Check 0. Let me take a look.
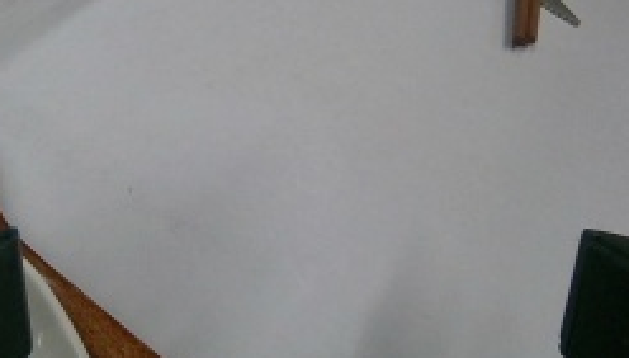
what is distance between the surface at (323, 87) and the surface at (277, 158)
about 3.9 centimeters

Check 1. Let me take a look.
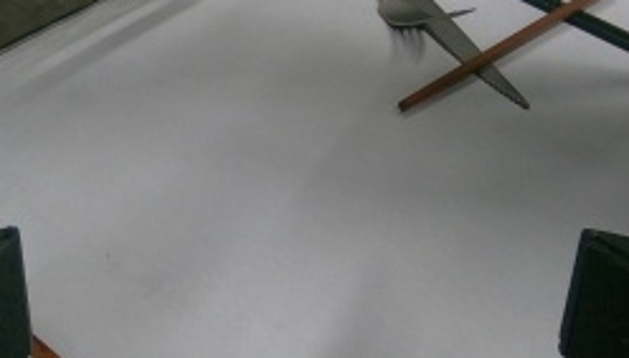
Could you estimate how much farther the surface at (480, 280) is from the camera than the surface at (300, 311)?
about 2.9 centimeters

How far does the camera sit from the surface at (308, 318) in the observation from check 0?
about 14.4 centimeters

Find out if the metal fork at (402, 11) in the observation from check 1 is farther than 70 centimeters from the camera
nope

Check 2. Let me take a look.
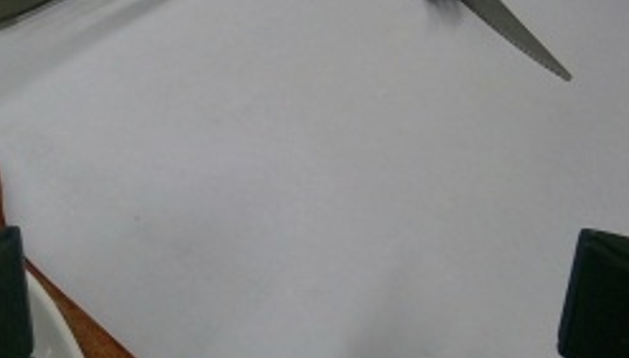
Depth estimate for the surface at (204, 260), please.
about 15.4 centimeters

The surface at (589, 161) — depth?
about 23.3 centimeters

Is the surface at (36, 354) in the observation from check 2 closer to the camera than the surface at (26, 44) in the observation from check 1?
yep

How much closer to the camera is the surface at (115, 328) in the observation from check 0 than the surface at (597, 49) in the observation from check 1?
22.6 centimeters

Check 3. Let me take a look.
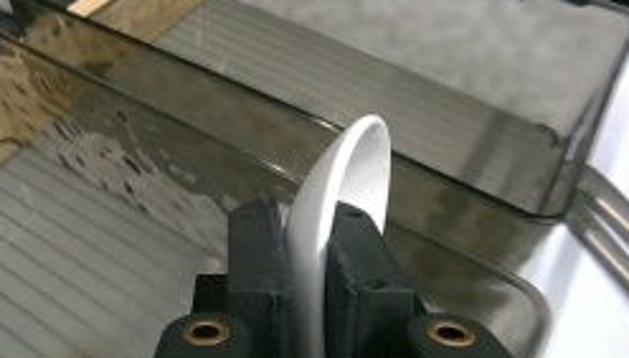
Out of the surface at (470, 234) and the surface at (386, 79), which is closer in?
the surface at (470, 234)

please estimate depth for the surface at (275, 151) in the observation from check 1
about 21.3 centimeters

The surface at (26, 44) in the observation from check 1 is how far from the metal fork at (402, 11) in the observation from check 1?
about 19.5 centimeters

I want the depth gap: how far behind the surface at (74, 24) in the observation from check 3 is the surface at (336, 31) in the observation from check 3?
about 12.7 centimeters

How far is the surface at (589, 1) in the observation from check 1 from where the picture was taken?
about 38.9 centimeters

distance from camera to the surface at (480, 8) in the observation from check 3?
about 30.6 centimeters

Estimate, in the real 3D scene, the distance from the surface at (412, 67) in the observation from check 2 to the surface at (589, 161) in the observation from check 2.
about 8.0 centimeters

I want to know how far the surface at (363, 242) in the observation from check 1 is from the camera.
about 19.3 centimeters

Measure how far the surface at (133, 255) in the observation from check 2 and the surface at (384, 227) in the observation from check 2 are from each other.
about 7.9 centimeters

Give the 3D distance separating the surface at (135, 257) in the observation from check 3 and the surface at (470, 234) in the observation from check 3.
about 14.2 centimeters

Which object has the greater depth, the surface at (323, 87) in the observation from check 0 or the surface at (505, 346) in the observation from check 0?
the surface at (323, 87) in the observation from check 0

